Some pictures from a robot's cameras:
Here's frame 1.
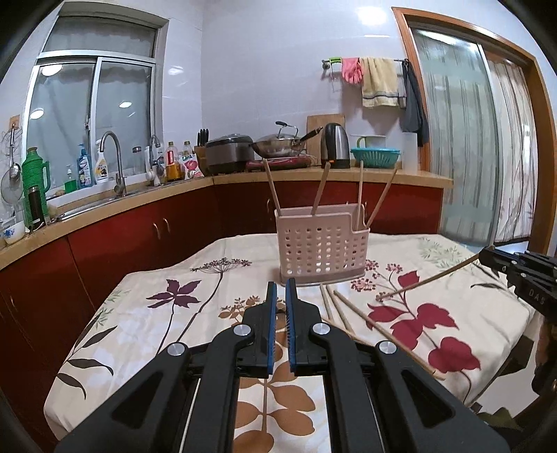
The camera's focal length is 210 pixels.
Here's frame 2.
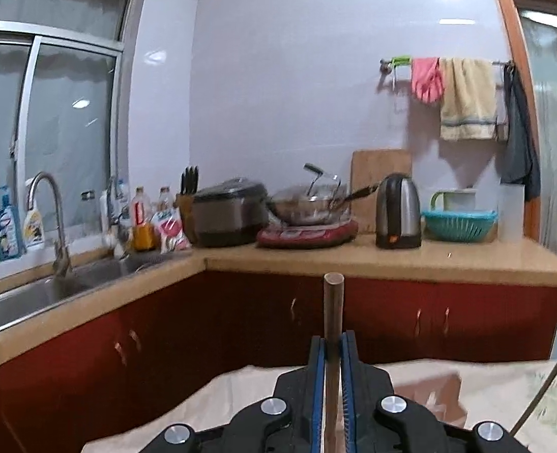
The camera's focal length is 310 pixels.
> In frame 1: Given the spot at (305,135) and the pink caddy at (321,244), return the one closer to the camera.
Going with the pink caddy at (321,244).
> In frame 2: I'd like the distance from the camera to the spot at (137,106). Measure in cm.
Looks like 140.3cm.
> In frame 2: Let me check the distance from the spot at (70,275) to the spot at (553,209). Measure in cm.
About 215.2cm, straight-line.
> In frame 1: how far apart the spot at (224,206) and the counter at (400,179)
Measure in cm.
Straight line: 86.7cm.
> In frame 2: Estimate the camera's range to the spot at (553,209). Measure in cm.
It's about 111.5cm away.
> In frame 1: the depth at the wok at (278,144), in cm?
107.7cm or so.
